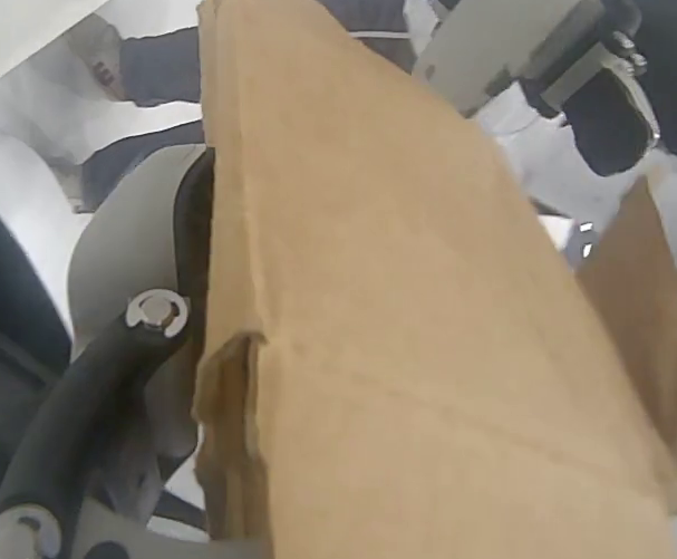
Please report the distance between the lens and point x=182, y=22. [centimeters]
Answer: The camera is 151.4 centimeters from point x=182, y=22.
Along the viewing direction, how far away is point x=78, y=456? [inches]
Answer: The camera is 2.7 inches from point x=78, y=456.
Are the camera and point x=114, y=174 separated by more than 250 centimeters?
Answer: No
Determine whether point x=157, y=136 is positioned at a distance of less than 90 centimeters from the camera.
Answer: No
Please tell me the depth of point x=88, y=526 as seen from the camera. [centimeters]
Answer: I'd estimate 6.4 centimeters.
